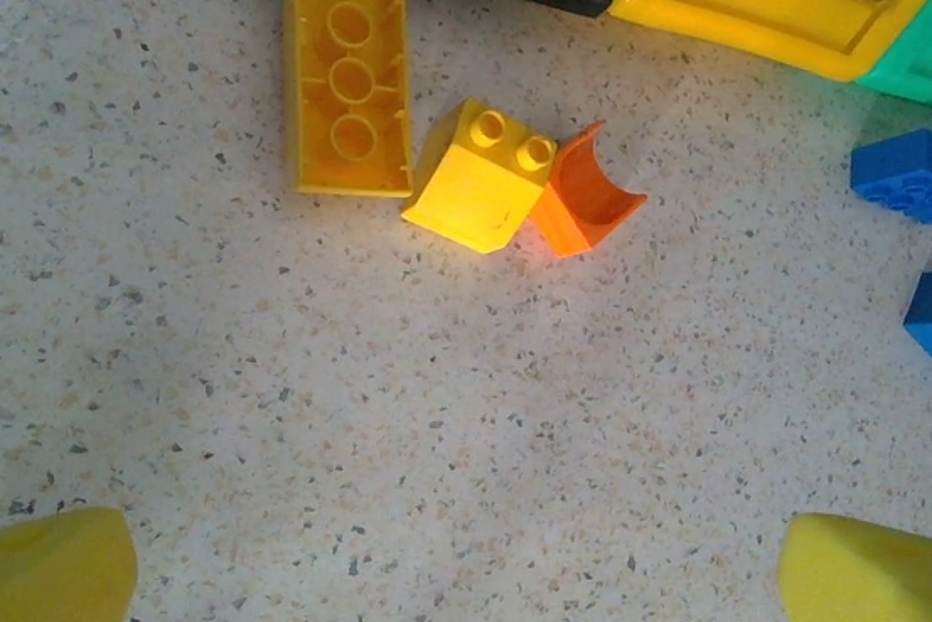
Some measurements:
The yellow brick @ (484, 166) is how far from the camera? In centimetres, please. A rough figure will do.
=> 19 centimetres
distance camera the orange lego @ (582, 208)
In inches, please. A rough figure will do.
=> 8 inches
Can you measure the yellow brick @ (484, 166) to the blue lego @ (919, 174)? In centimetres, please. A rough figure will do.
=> 20 centimetres
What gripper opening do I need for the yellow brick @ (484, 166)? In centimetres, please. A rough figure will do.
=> 4 centimetres
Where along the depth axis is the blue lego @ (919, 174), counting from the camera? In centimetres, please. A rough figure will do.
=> 27 centimetres
